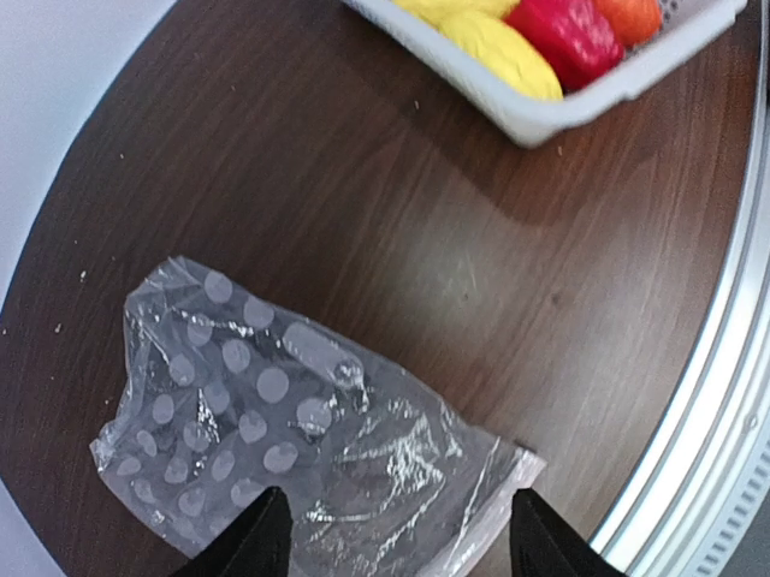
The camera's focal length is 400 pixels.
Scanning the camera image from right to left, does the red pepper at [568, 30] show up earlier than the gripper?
yes
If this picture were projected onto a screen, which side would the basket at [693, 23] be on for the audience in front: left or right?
right
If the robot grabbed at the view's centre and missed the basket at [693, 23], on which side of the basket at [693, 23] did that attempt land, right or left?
left
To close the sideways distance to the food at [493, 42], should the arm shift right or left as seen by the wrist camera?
right
